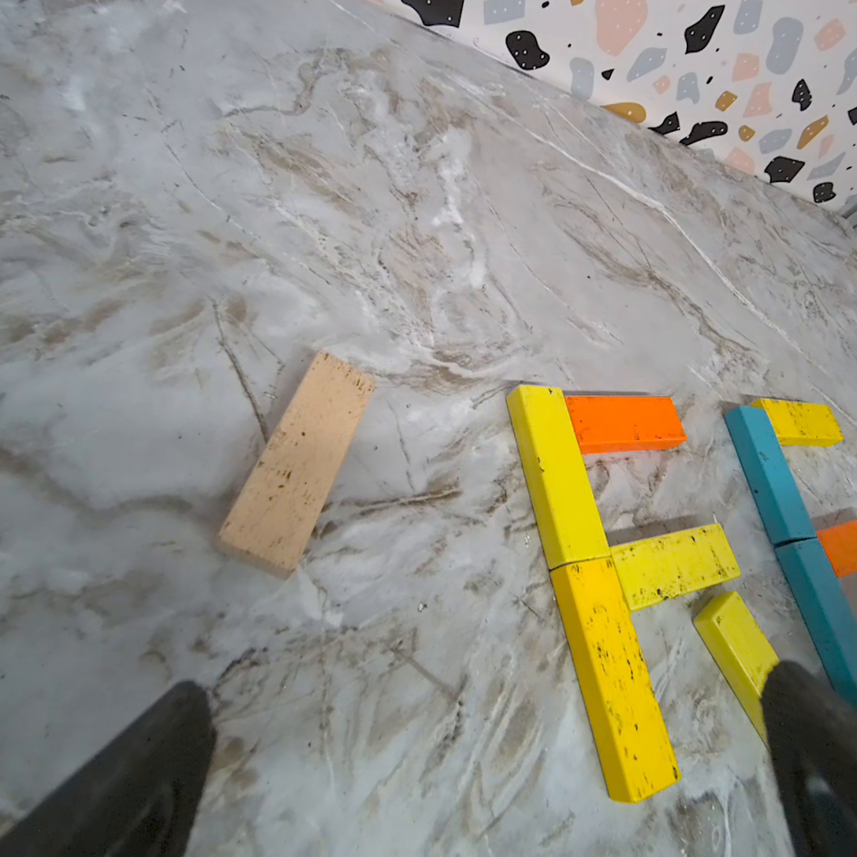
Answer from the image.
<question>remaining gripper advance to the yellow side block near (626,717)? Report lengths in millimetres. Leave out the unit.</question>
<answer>82</answer>
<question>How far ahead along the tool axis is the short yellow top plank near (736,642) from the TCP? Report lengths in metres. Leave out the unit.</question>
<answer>0.130</answer>
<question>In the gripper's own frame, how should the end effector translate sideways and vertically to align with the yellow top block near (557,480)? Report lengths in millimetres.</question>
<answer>45 to the right, 65 down</answer>
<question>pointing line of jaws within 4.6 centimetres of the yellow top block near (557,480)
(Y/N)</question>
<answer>N</answer>
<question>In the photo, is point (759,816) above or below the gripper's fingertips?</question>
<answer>below</answer>
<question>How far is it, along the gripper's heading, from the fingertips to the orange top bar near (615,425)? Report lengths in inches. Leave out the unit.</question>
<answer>8.0</answer>
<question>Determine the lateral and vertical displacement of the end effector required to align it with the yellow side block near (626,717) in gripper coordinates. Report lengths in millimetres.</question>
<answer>67 to the right, 125 down</answer>
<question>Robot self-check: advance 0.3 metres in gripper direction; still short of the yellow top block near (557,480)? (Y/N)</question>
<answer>N</answer>
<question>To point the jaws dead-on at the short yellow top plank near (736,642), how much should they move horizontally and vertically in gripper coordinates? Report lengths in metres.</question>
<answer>0.139 to the right, 0.139 down</answer>
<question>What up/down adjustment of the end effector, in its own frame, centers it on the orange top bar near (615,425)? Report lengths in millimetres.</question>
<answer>61 down</answer>
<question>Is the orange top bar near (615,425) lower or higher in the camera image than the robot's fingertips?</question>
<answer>higher</answer>
